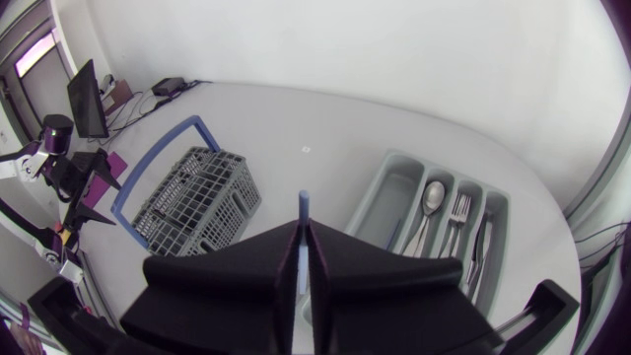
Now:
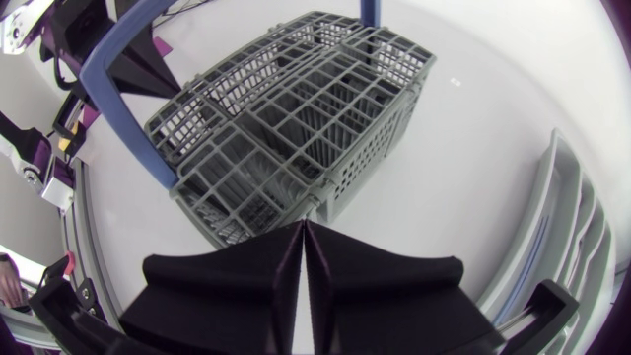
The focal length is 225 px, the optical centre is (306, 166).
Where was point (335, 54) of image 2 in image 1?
[197, 178]
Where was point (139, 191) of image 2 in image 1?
[127, 264]
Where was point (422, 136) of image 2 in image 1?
[273, 199]
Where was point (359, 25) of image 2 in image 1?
[210, 153]
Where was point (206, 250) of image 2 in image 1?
hidden
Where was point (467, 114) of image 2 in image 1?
[311, 172]
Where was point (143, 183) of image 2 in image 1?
[129, 259]
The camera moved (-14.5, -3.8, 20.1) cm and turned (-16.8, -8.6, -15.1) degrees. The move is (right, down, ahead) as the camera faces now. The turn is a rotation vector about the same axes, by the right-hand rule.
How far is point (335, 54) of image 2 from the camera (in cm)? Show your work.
In image 1: (197, 178)
Lens distortion: too large to triangulate
Depth by eye: about 16.6 cm
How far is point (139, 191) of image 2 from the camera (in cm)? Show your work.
In image 1: (127, 264)
Lens distortion: too large to triangulate
Depth by eye: about 26.1 cm
